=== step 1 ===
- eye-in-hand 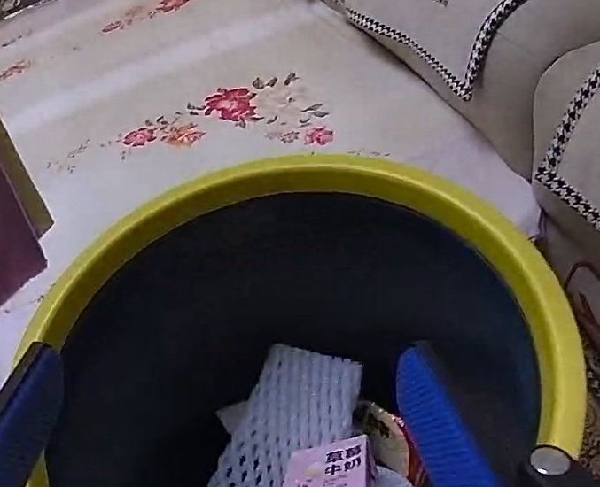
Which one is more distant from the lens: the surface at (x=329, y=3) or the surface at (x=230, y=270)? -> surface at (x=329, y=3)
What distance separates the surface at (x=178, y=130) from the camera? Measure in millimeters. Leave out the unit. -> 1133
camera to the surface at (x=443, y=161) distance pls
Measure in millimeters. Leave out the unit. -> 932
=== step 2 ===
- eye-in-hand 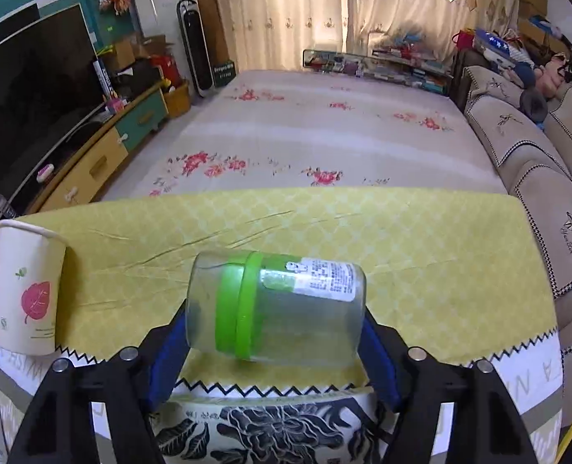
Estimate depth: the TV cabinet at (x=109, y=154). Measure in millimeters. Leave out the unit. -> 1202
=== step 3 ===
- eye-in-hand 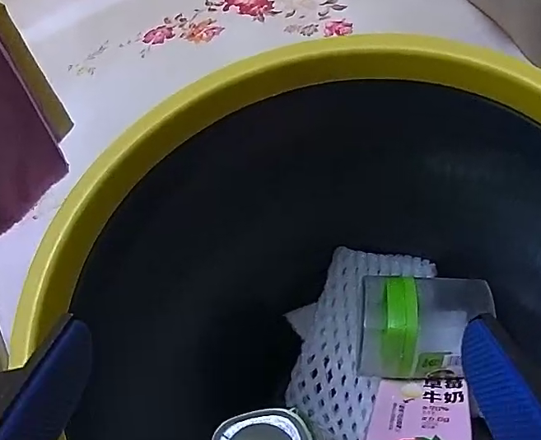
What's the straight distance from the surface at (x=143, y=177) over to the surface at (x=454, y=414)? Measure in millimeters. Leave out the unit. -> 178
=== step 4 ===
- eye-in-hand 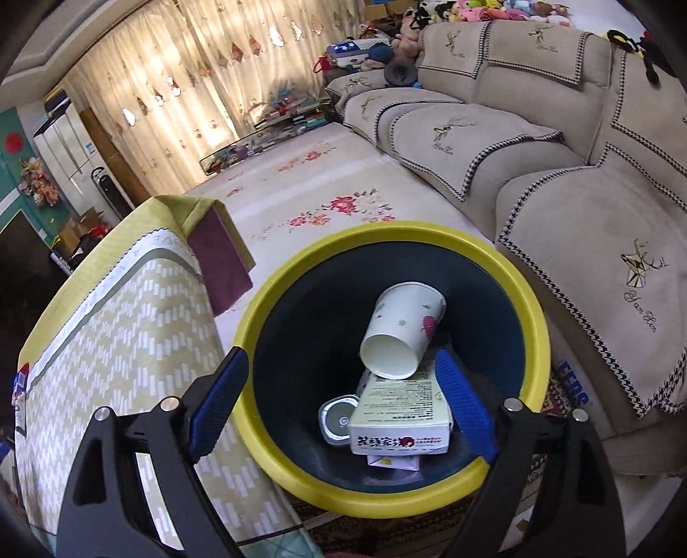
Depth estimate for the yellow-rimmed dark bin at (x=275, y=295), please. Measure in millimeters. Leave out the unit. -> 231
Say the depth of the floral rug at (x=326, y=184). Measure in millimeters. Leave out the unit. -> 1300
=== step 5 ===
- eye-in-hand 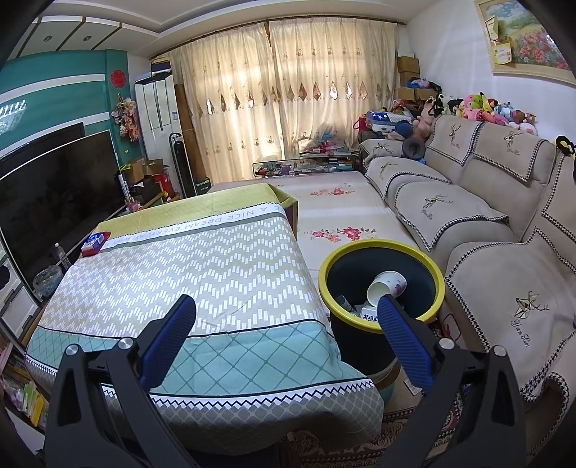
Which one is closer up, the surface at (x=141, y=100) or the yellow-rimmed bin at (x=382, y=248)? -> yellow-rimmed bin at (x=382, y=248)
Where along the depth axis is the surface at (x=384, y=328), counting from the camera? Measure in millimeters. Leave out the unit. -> 96
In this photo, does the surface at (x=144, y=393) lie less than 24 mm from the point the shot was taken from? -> no
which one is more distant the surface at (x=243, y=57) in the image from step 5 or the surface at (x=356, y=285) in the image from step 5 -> surface at (x=243, y=57) in the image from step 5
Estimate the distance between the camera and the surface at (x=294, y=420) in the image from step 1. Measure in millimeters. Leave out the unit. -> 330
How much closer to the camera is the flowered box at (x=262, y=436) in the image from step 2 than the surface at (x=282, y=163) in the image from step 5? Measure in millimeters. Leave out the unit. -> 2616
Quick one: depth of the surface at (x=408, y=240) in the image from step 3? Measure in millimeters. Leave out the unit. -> 270
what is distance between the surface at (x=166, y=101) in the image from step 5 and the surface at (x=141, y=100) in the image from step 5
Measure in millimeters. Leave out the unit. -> 327
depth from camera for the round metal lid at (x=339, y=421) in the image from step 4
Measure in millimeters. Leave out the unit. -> 236
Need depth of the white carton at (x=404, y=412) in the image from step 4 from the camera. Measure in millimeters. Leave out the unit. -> 173
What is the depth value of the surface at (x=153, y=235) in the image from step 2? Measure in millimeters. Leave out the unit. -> 153
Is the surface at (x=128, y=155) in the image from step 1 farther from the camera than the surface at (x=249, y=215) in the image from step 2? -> yes
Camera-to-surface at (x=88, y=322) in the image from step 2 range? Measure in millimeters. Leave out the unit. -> 130
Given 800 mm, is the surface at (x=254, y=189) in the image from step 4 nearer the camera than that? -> no
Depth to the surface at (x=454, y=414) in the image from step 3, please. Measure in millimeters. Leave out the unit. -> 218
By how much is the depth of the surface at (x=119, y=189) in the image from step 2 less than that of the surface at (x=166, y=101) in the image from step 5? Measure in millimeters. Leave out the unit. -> 810
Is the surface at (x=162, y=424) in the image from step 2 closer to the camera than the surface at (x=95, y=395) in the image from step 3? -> yes
